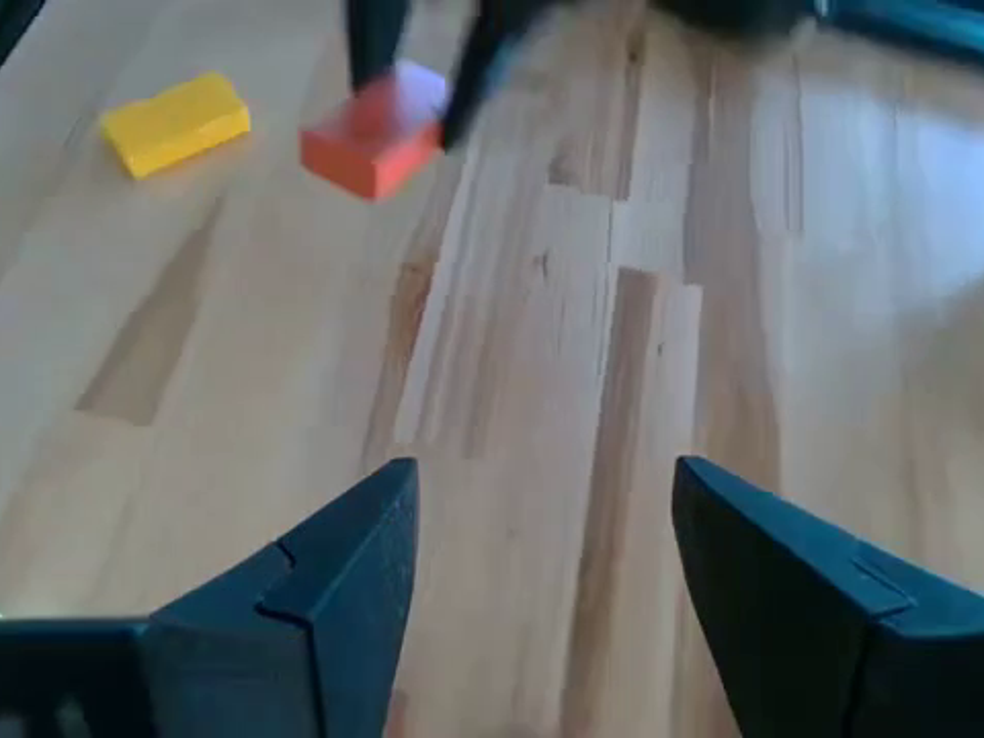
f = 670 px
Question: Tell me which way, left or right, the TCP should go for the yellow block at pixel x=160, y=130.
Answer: Left

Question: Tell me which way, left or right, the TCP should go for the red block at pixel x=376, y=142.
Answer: Left

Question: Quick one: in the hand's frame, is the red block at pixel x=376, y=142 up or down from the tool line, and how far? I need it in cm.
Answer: Up: 4.9 centimeters

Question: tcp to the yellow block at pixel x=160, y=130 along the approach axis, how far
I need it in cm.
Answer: 22.9 centimeters

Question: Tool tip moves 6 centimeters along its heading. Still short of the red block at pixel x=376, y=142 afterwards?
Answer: Yes

